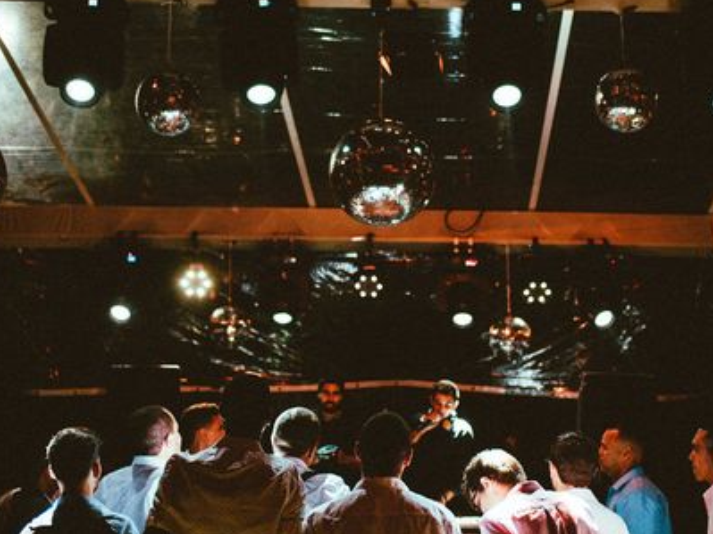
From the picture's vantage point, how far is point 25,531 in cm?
368

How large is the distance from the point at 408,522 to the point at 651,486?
2.12 meters

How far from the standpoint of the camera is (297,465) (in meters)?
3.72

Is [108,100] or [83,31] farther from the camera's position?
[108,100]

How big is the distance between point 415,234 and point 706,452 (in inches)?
103

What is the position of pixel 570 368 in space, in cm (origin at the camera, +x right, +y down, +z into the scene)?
(174, 83, 832)

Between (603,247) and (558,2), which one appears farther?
(603,247)

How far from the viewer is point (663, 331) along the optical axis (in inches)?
320

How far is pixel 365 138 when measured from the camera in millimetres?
3721

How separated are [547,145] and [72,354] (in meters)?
4.17

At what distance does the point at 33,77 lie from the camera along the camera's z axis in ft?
21.5

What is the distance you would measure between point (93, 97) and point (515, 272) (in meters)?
4.29

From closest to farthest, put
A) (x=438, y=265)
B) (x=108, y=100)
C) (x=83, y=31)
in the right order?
(x=83, y=31) → (x=108, y=100) → (x=438, y=265)

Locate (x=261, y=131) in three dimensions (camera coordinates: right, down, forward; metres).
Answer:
(-0.62, -0.89, 6.89)

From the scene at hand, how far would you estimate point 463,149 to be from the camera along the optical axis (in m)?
6.98

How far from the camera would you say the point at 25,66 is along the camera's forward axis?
649 centimetres

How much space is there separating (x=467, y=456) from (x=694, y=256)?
2434 millimetres

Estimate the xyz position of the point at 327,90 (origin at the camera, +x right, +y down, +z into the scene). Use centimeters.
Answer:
(-17, -110, 649)

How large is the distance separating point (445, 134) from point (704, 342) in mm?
2920

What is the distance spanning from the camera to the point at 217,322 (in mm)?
7615

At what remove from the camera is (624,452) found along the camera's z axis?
5.20 metres

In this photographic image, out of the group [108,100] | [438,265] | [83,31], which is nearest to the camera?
[83,31]

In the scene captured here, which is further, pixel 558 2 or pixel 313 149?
pixel 313 149
